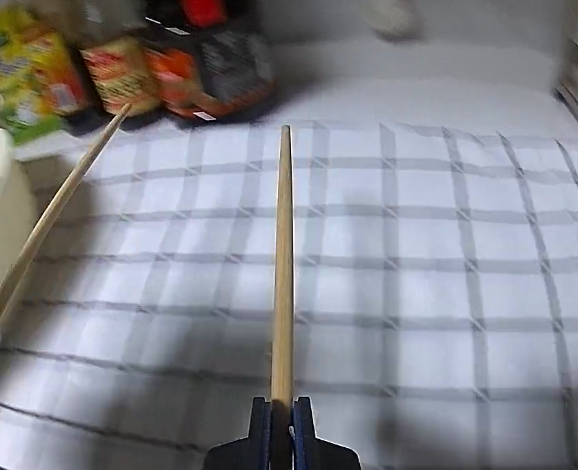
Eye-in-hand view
how about the surface at (360, 436), is it farther than 38 cm from the camera No
need distance the surface at (360, 436) to the surface at (19, 329)
Roughly is fine. 23 cm
Along the viewing direction, how far away is the surface at (0, 218)? Roughly is fine. 23 cm
Compared to the surface at (19, 329), how much farther from the lens is the surface at (499, 59)? Roughly is fine. 12 cm
Tell me how far it is between the surface at (181, 155) and the surface at (499, 59). Roughly is fine. 32 cm
I'd like the distance from the camera to the surface at (160, 129). Roughly is fine. 39 cm
